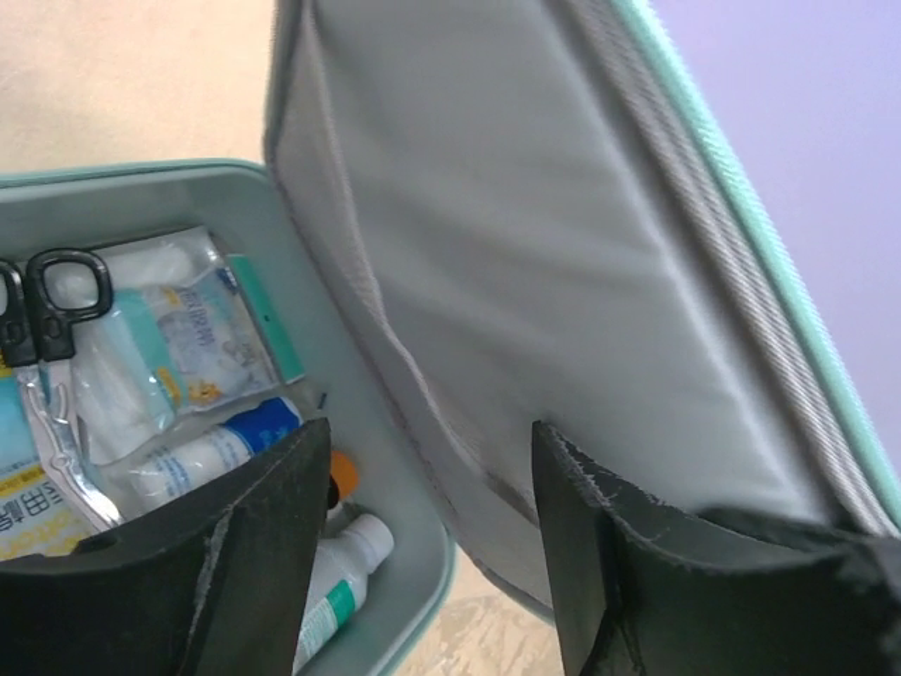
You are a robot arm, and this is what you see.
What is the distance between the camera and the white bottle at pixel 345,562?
0.292 m.
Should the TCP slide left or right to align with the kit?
Right.
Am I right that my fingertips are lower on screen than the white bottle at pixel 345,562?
Nope.
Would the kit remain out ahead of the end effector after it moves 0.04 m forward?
Nope.
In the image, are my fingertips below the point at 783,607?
Nope.
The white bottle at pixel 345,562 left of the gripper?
Yep.
